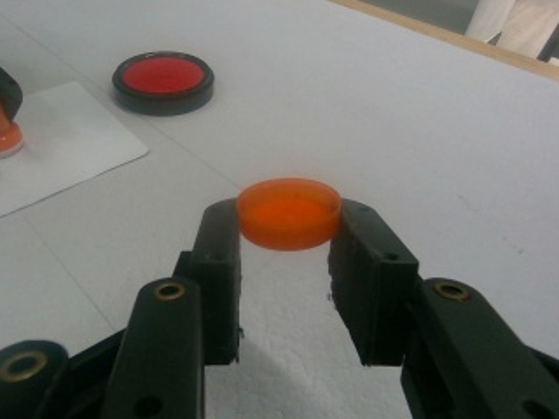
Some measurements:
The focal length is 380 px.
pixel (467, 112) distance from viewpoint = 28.6 cm
range to pixel (418, 189) = 21.8 cm
pixel (180, 35) depth = 33.3 cm
real distance pixel (441, 236) to pixel (505, 159) = 9.3 cm
spatial distance pixel (526, 329) to pixel (467, 112) = 17.6 cm
nearer of pixel (505, 159) and pixel (441, 236) = pixel (441, 236)
